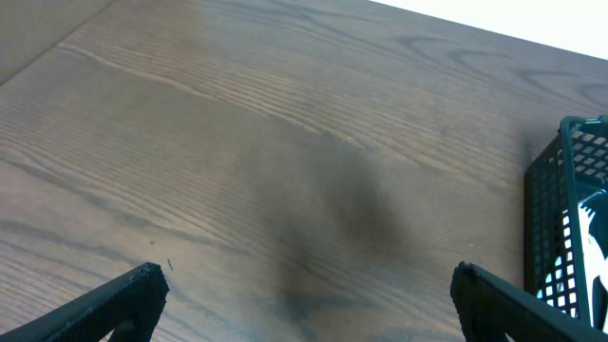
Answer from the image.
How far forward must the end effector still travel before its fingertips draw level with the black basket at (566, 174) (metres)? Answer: About 0.206 metres.
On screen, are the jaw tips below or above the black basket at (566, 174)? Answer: Below.
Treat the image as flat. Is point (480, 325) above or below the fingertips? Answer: Below.
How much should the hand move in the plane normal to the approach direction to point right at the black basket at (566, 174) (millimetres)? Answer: Right 263 millimetres, then down 66 millimetres.
